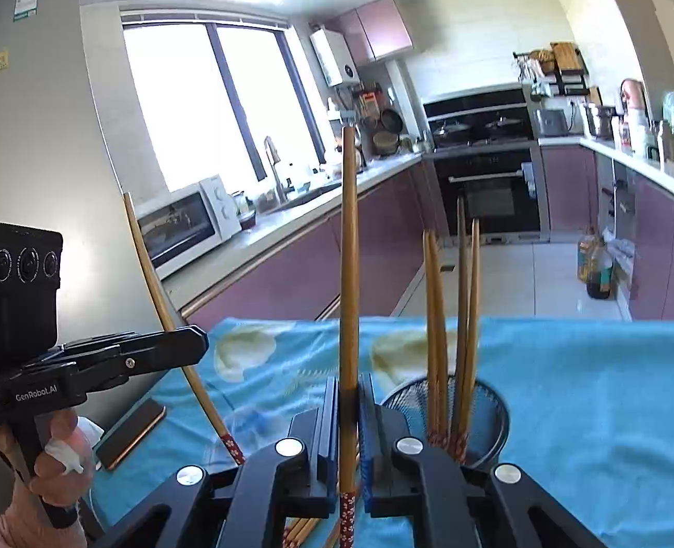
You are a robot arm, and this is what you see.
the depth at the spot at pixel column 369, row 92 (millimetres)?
2599 millimetres
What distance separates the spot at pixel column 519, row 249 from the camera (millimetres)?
2100 millimetres
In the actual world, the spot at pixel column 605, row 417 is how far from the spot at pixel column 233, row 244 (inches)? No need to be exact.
42 inches
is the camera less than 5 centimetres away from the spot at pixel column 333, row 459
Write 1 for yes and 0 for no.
0
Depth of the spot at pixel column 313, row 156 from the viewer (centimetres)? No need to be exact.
244 centimetres
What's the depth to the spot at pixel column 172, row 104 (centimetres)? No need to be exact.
138 centimetres
